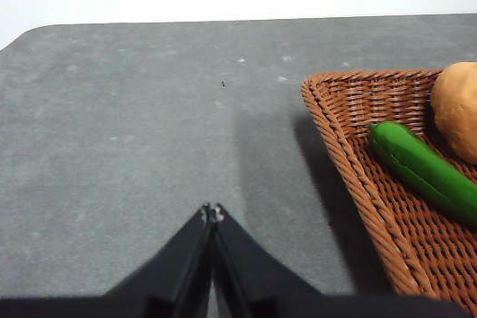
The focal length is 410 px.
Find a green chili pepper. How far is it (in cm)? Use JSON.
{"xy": [405, 154], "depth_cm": 31.1}
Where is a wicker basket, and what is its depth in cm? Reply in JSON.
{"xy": [433, 256], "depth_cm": 25.9}
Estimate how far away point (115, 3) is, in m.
0.722
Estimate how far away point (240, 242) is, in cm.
10.1
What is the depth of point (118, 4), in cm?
72.4
